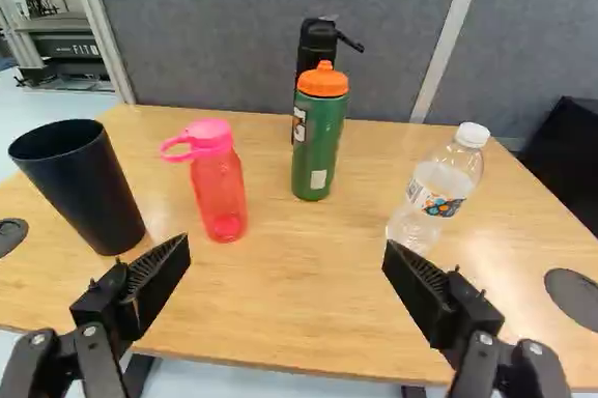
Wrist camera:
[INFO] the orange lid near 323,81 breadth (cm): 6.4
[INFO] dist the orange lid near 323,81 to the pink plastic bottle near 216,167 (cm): 17.3
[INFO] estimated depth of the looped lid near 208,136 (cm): 26.5
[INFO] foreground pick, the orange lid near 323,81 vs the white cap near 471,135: white cap
